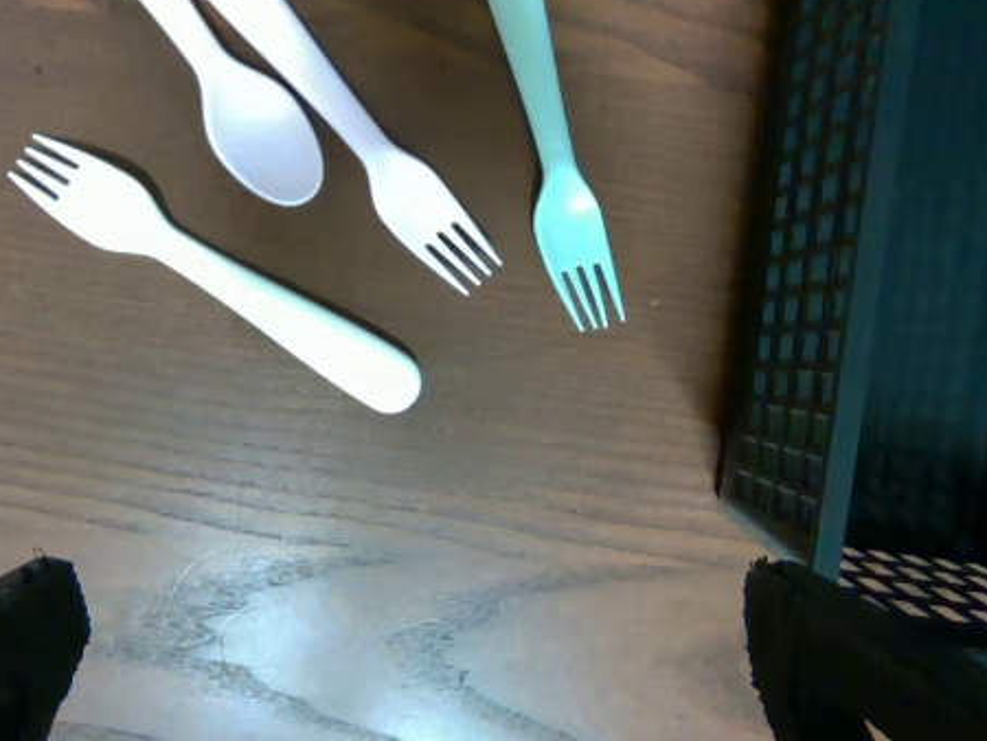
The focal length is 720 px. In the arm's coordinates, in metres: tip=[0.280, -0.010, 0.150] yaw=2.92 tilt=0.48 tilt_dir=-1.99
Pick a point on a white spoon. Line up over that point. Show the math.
White spoon: at (262, 137)
Going straight down, the gripper lands at: (355, 449)
Offset right in the image ≈ -0.034 m
Offset up in the image ≈ 0.109 m
Image right, in the arm's axes = (cos(yaw), sin(yaw)) = (cos(2.92), sin(2.92)) = (-0.976, 0.220)
Image up, in the arm's axes = (-sin(yaw), cos(yaw)) = (-0.220, -0.976)
Move = offset right · image right + offset up · image up = -0.034 · (-0.976, 0.220) + 0.109 · (-0.220, -0.976) = (0.009, -0.114) m
Target = tip + move = (0.280, -0.010) + (0.009, -0.114) = (0.289, -0.124) m
Distance to move = √(0.009² + (-0.114)²) = 0.114 m
Lined up before moving (within 0.02 m)? 0.114 ≥ 0.02, so no
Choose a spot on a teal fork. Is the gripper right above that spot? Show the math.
Teal fork: at (569, 226)
Going straight down, the gripper lands at: (355, 449)
Offset right in the image ≈ 0.076 m
Offset up in the image ≈ 0.082 m
Image right, in the arm's axes = (cos(yaw), sin(yaw)) = (cos(2.92), sin(2.92)) = (-0.976, 0.220)
Image up, in the arm's axes = (-sin(yaw), cos(yaw)) = (-0.220, -0.976)
Move = offset right · image right + offset up · image up = 0.076 · (-0.976, 0.220) + 0.082 · (-0.220, -0.976) = (-0.092, -0.063) m
Target = tip + move = (0.280, -0.010) + (-0.092, -0.063) = (0.188, -0.073) m
Distance to move = √((-0.092)² + (-0.063)²) = 0.112 m
Lined up (within 0.02 m)? 0.112 ≥ 0.02, so no
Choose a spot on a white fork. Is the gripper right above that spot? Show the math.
White fork: at (86, 194)
Going straight down, the gripper lands at: (355, 449)
Offset right in the image ≈ -0.094 m
Offset up in the image ≈ 0.089 m
Image right, in the arm's axes = (cos(yaw), sin(yaw)) = (cos(2.92), sin(2.92)) = (-0.976, 0.220)
Image up, in the arm's axes = (-sin(yaw), cos(yaw)) = (-0.220, -0.976)
Move = offset right · image right + offset up · image up = -0.094 · (-0.976, 0.220) + 0.089 · (-0.220, -0.976) = (0.072, -0.108) m
Target = tip + move = (0.280, -0.010) + (0.072, -0.108) = (0.352, -0.118) m
Distance to move = √(0.072² + (-0.108)²) = 0.130 m
Lined up (within 0.02 m)? 0.130 ≥ 0.02, so no
